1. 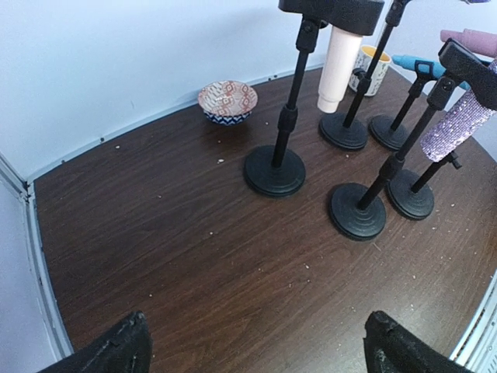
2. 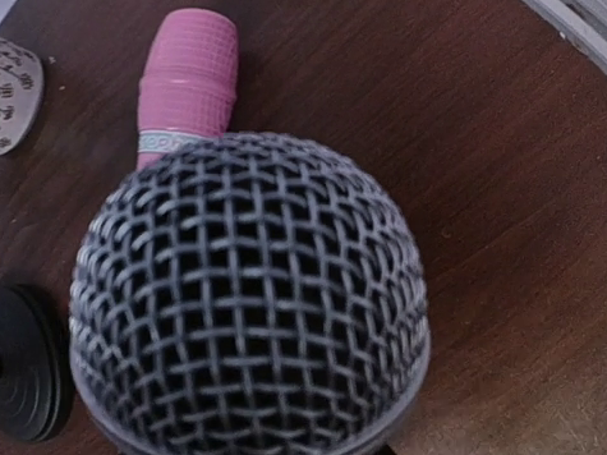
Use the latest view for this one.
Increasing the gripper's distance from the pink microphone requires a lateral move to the right.
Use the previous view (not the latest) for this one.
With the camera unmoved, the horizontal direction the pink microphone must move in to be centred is left.
